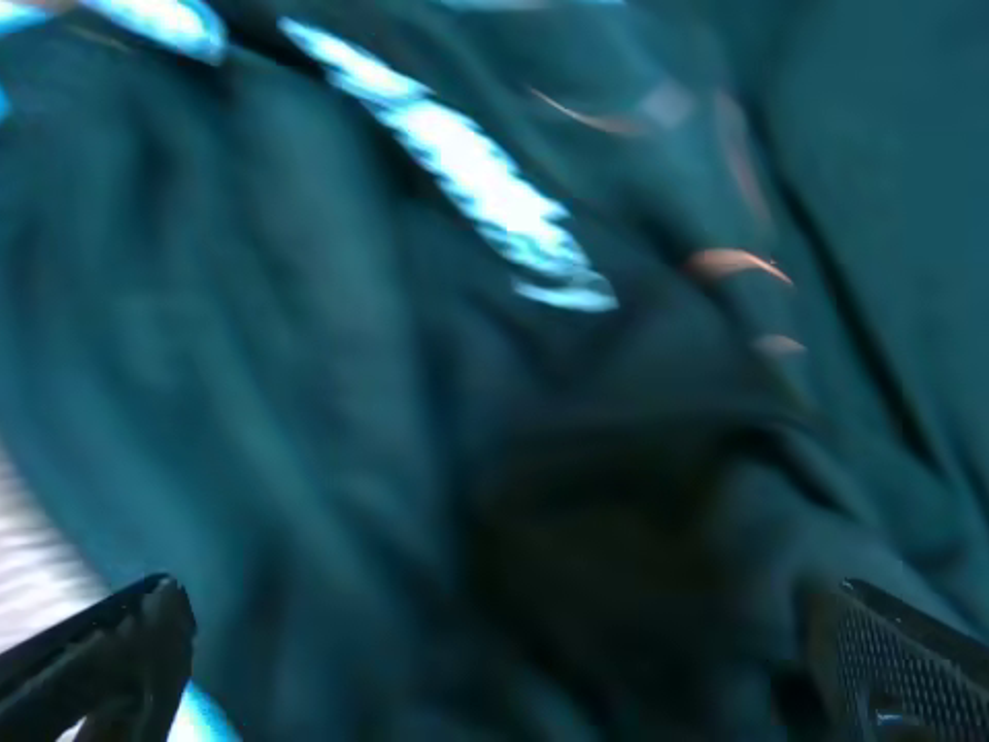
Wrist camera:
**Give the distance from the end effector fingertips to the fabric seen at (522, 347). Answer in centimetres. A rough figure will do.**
7

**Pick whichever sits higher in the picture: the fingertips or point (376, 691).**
the fingertips

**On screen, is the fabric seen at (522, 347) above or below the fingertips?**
above

